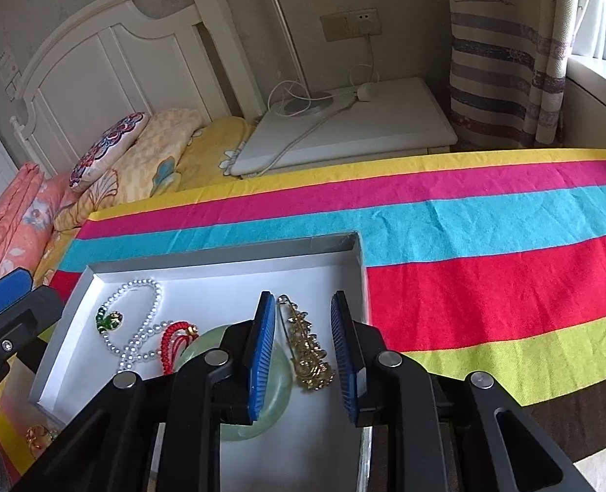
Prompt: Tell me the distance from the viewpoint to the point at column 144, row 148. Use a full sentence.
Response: Relative to the camera, the point at column 144, row 148 sits at a depth of 80.0 centimeters.

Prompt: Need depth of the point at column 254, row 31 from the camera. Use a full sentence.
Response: Looking through the camera, the point at column 254, row 31 is about 76.5 centimeters away.

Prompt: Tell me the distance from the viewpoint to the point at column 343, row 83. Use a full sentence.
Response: The camera is separated from the point at column 343, row 83 by 86.1 centimeters.

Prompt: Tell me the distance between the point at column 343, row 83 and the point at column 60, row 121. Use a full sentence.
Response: The Euclidean distance from the point at column 343, row 83 to the point at column 60, row 121 measures 134.6 centimeters.

